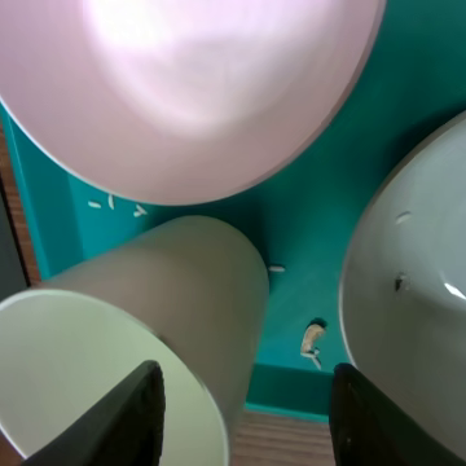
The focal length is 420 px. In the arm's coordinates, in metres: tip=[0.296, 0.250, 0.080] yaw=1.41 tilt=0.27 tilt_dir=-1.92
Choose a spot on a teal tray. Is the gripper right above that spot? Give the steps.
Teal tray: at (462, 47)
Where the gripper would land: (299, 245)
Error right in the picture ≈ 0.047 m
Error up in the picture ≈ 0.073 m
Picture right, in the arm's axes = (cos(yaw), sin(yaw)) = (cos(1.41), sin(1.41)) = (0.160, 0.987)
Picture up, in the arm's axes = (-sin(yaw), cos(yaw)) = (-0.987, 0.160)
Move = error right · picture right + error up · picture up = 0.047 · (0.160, 0.987) + 0.073 · (-0.987, 0.160) = (-0.065, 0.058) m
Target = tip + move = (0.296, 0.250) + (-0.065, 0.058) = (0.231, 0.308) m
Distance to move = √((-0.065)² + 0.058²) = 0.087 m
Lined up (within 0.02 m)? 0.087 ≥ 0.02, so no
